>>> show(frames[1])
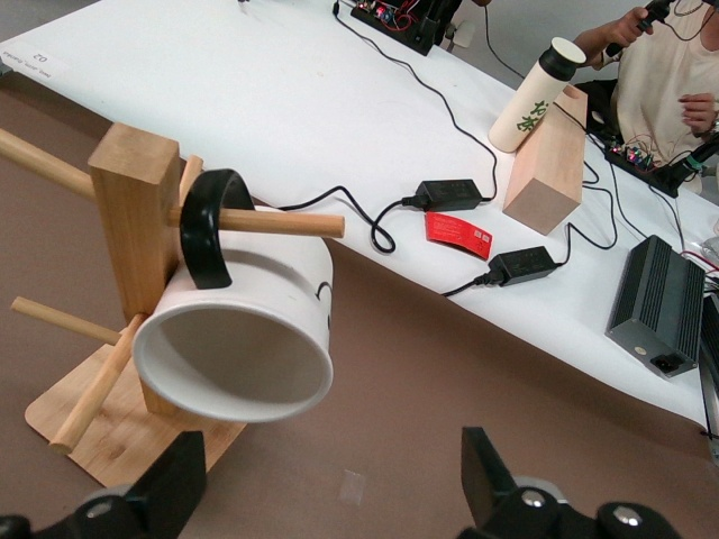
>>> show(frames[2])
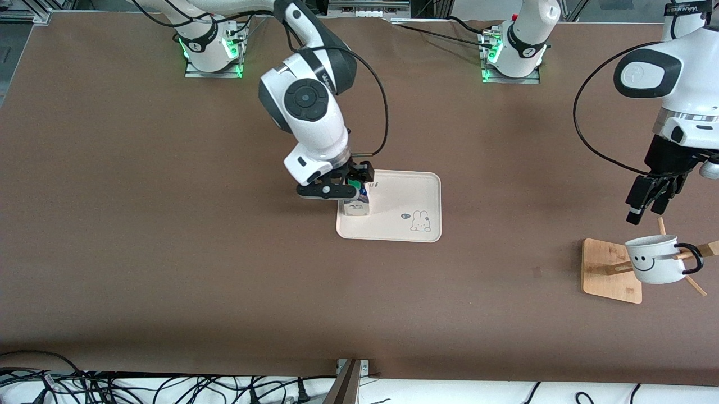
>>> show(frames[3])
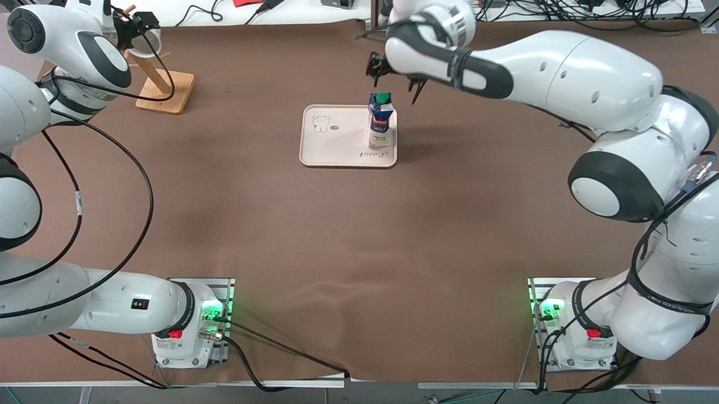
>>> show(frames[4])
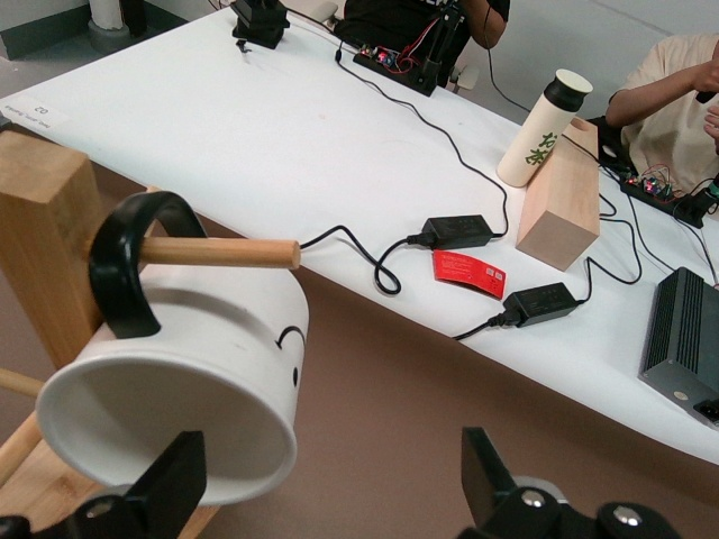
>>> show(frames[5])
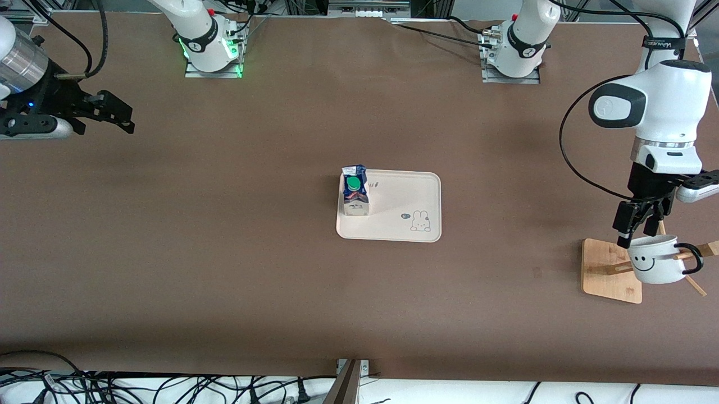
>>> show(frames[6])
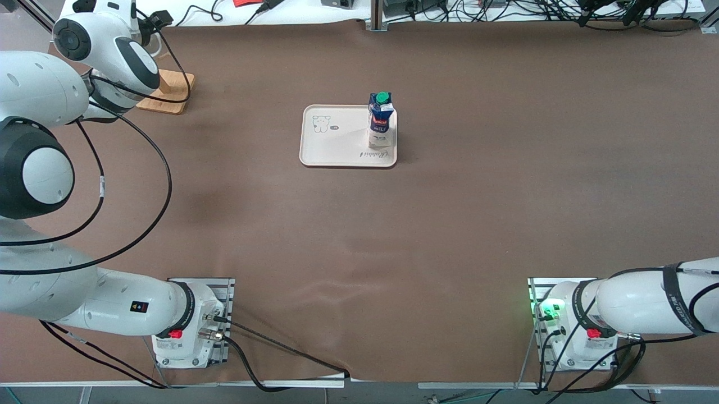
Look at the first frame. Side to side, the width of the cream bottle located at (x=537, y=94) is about 0.065 m.
